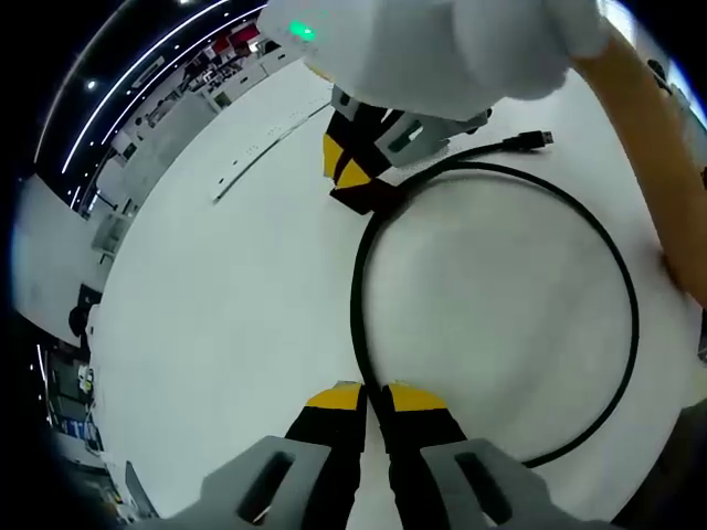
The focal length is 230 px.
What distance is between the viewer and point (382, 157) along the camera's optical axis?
13.0 cm

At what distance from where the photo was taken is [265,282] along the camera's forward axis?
0.17 m

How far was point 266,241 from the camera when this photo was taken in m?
0.19

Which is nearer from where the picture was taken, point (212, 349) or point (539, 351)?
point (539, 351)

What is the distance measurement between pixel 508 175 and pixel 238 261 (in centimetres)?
24.7

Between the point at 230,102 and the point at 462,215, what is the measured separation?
7.547 ft

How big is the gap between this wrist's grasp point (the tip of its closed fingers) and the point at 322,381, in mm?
34

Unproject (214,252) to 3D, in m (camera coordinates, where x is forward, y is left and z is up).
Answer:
(0.212, 0.170, 0.022)

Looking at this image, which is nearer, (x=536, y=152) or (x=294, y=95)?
(x=536, y=152)

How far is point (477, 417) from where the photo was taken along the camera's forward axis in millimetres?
101

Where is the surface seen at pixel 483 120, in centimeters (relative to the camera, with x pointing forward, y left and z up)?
(7.7, -4.8, 6.6)

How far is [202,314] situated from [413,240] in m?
0.21

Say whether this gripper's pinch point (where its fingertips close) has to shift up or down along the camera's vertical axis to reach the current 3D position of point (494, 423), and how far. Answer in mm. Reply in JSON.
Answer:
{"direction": "down", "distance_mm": 33}

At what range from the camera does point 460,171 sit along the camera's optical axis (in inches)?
6.46

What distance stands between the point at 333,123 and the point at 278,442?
169mm

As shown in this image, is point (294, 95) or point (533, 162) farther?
point (294, 95)

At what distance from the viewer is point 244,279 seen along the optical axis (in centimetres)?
18.3

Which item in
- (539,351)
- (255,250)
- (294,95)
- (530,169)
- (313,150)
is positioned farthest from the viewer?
(294,95)

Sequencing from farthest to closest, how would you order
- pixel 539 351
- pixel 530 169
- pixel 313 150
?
pixel 313 150
pixel 530 169
pixel 539 351

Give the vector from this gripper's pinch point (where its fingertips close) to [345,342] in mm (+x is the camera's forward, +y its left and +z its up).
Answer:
(14, 14, 8)

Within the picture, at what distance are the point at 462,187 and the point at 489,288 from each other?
0.264 feet

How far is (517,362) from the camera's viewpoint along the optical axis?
10.6cm

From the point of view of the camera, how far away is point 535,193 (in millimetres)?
139

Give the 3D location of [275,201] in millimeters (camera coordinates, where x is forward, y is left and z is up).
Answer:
(210, 95, 70)

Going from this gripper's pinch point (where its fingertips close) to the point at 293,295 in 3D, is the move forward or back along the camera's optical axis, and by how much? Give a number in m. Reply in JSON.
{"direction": "forward", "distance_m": 0.038}

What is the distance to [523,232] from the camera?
132 millimetres

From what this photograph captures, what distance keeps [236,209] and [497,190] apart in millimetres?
261
